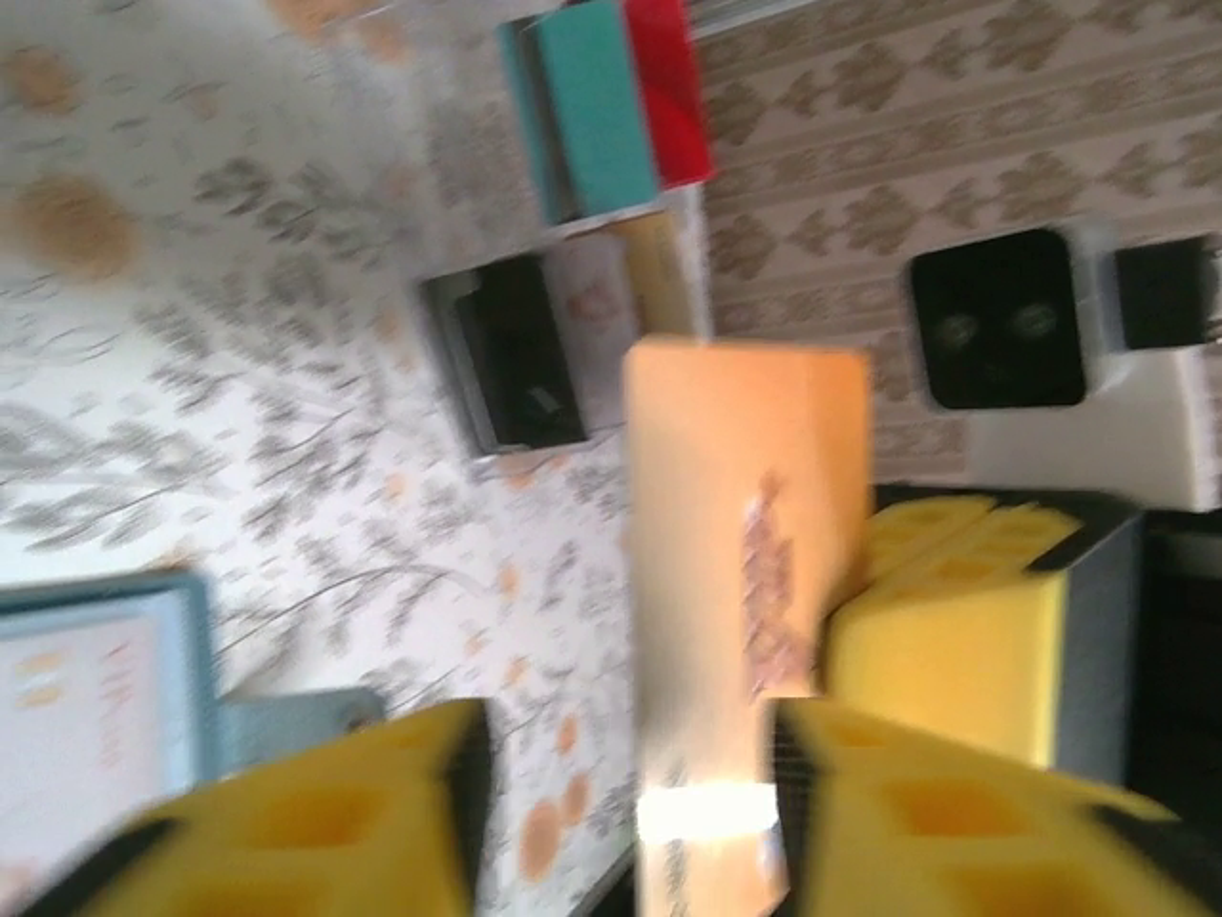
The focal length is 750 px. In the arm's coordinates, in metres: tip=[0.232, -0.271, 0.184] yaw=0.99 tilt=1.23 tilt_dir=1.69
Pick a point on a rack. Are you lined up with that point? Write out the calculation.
Rack: pixel (594, 106)
Going straight down, the gripper lands at: (631, 732)
Offset right in the picture: about 0.166 m (measured parallel to the ground, though from here the point appears left of the landing spot)
Offset up in the picture: about 0.231 m
Picture right, in the arm's axes = (cos(yaw), sin(yaw)) = (cos(0.99), sin(0.99)) = (0.549, 0.836)
Picture up, in the arm's axes = (-sin(yaw), cos(yaw)) = (-0.836, 0.549)
Move = offset right * picture right + offset up * picture up = 0.166 * (0.549, 0.836) + 0.231 * (-0.836, 0.549) = (-0.102, 0.266) m
Target = tip + move = (0.232, -0.271) + (-0.102, 0.266) = (0.130, -0.005) m
Distance to move = sqrt((-0.102)^2 + 0.266^2) = 0.285 m
Lined up (within 0.02 m)? 0.285 >= 0.02, so no
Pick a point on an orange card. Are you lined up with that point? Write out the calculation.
Orange card: pixel (745, 518)
Going straight down, the gripper lands at: (631, 732)
Offset right in the picture: about 0.010 m
Offset up in the picture: about 0.027 m
Picture right, in the arm's axes = (cos(yaw), sin(yaw)) = (cos(0.99), sin(0.99)) = (0.549, 0.836)
Picture up, in the arm's axes = (-sin(yaw), cos(yaw)) = (-0.836, 0.549)
Move = offset right * picture right + offset up * picture up = 0.010 * (0.549, 0.836) + 0.027 * (-0.836, 0.549) = (-0.017, 0.023) m
Target = tip + move = (0.232, -0.271) + (-0.017, 0.023) = (0.215, -0.248) m
Distance to move = sqrt((-0.017)^2 + 0.023^2) = 0.029 m
Lined up (within 0.02 m)? 0.029 >= 0.02, so no
